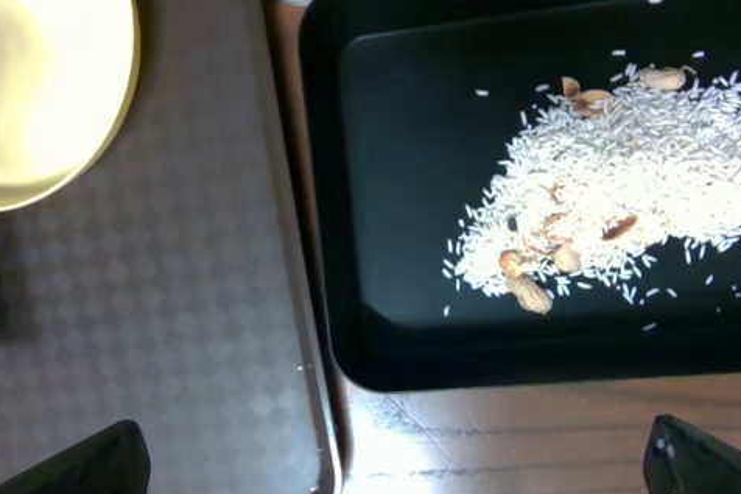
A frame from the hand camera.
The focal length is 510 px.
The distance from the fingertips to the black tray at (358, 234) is 18.6 cm.
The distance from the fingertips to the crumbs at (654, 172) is 22.0 cm.
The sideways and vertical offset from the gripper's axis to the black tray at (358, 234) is 1.6 cm left and 2.0 cm down.
